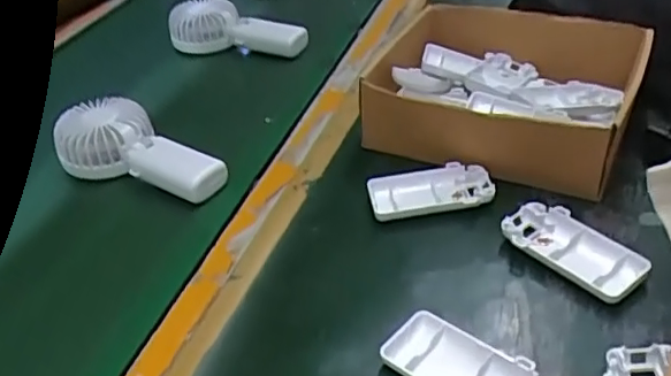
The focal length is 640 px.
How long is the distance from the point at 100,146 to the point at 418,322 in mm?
347

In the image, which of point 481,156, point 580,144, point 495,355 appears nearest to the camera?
point 495,355

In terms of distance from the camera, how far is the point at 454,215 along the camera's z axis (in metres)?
0.501

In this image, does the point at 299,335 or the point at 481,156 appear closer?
the point at 299,335

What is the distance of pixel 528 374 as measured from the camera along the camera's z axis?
36.0 cm

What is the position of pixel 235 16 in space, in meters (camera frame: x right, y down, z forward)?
(-0.128, -0.219, 0.820)

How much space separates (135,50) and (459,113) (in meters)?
0.709

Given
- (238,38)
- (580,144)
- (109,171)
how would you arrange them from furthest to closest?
(238,38)
(109,171)
(580,144)

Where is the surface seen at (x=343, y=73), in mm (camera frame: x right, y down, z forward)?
(9, -127, 709)

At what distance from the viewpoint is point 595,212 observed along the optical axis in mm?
491

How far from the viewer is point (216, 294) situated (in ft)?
1.467

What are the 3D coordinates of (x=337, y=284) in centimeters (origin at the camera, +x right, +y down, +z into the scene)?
(0.2, 6.7, 44.2)

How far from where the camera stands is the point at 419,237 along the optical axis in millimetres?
478

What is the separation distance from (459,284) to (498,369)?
0.078 meters

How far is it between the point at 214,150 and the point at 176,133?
0.064m

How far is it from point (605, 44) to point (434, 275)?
352 millimetres

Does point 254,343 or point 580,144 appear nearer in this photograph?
point 254,343

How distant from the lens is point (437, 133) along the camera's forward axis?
0.524 meters

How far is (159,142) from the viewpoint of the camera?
0.587m

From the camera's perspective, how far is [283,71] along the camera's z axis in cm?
81.6

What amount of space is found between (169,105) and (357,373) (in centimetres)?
68.1

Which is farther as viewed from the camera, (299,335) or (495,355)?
(299,335)

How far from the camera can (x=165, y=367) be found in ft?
1.307
